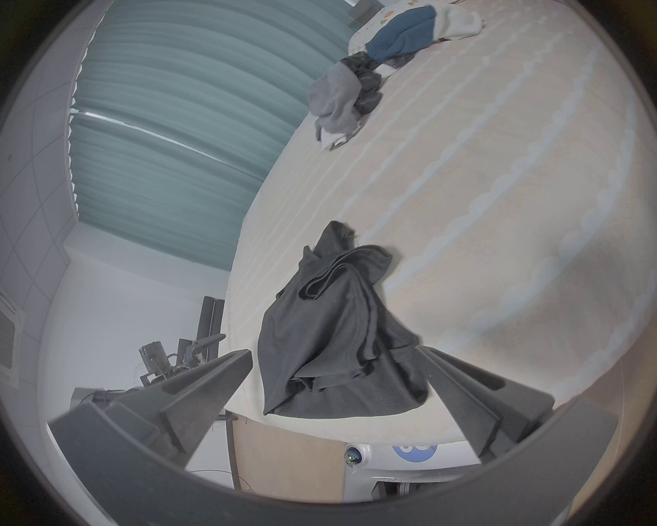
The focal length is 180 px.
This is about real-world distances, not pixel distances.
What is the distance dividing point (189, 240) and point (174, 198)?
64.9cm

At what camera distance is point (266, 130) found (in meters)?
1.22

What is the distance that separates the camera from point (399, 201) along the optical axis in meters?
0.20

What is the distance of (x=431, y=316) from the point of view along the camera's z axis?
0.13 m

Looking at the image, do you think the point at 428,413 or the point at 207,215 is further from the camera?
the point at 207,215

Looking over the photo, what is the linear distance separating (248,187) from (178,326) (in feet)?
6.73

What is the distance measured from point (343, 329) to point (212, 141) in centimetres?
178.9

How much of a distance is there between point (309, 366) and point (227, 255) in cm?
256.2

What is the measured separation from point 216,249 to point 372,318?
8.446 ft

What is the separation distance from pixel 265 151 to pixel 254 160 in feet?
0.43

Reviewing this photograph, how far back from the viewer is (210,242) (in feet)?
6.79

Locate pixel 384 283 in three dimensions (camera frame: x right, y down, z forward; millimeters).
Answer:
(60, 21, 184)

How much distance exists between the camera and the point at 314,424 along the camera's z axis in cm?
19.6

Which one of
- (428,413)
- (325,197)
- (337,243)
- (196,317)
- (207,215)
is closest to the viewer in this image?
(428,413)

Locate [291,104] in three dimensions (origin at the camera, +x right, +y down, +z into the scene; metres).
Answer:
(-0.287, -1.249, 1.089)

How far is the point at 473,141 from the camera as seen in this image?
0.427 feet

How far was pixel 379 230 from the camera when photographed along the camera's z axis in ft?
0.69

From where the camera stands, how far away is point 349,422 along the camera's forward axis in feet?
0.52

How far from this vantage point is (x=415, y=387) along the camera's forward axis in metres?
0.12

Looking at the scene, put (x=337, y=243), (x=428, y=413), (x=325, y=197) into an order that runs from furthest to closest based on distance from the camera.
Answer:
(x=325, y=197), (x=337, y=243), (x=428, y=413)

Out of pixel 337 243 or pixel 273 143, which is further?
pixel 273 143

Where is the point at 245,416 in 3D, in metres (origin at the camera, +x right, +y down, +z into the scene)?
(-0.240, 0.444, 0.387)

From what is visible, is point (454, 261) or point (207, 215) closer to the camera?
point (454, 261)
